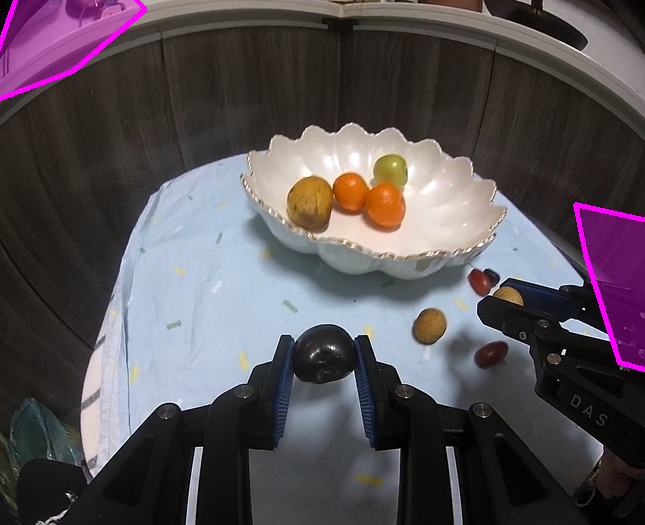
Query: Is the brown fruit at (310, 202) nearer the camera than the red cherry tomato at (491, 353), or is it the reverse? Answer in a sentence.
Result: From the camera's viewpoint, the closer of the brown fruit at (310, 202) and the red cherry tomato at (491, 353) is the red cherry tomato.
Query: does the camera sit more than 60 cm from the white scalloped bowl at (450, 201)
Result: no
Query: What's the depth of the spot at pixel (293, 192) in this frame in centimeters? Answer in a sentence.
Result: The picture puts the spot at pixel (293, 192) at a depth of 26.6 cm.
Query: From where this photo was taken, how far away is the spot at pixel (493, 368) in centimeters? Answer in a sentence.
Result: From the viewpoint of this photo, the spot at pixel (493, 368) is 16.5 cm away.
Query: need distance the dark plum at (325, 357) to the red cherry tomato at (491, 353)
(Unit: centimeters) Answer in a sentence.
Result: From the dark plum at (325, 357) to the red cherry tomato at (491, 353) it is 14.8 cm.
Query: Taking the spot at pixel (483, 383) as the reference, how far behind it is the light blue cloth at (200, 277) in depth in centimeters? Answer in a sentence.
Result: With the spot at pixel (483, 383) set to zero depth, the light blue cloth at (200, 277) sits at 7.0 cm.
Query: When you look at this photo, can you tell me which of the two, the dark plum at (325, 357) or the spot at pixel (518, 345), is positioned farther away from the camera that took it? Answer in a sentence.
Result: Of the pair the dark plum at (325, 357) and the spot at pixel (518, 345), the one farther out is the spot at pixel (518, 345).
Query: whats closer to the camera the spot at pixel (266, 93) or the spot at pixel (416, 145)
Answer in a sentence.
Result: Weighing the spot at pixel (266, 93) against the spot at pixel (416, 145) for camera distance, the nearer is the spot at pixel (416, 145).
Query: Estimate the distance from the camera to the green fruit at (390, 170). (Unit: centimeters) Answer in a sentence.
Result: Relative to the camera, the green fruit at (390, 170) sits at a depth of 30.6 cm.
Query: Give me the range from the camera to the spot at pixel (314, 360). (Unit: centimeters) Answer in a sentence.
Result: Measured from the camera, the spot at pixel (314, 360) is 9.9 cm away.
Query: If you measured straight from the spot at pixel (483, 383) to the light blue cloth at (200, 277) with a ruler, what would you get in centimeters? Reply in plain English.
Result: Straight-line distance, the spot at pixel (483, 383) to the light blue cloth at (200, 277): 26.4 cm.
